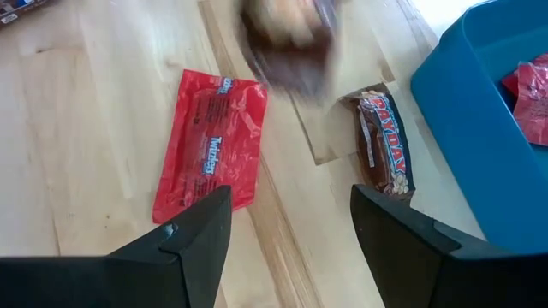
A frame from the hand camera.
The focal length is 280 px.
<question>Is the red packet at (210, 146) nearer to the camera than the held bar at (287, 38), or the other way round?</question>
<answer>the red packet</answer>
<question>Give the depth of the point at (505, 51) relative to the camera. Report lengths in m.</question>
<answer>about 0.235 m</answer>
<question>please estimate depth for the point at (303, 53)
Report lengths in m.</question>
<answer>about 0.220 m</answer>
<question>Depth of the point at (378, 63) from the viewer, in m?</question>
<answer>about 0.224 m</answer>
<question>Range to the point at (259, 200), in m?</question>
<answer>about 0.192 m</answer>
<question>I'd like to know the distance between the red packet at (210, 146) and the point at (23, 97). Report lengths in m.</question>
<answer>about 0.135 m</answer>
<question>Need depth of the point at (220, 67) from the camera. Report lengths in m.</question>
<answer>about 0.211 m</answer>
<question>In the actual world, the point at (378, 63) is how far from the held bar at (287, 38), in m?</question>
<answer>about 0.076 m</answer>
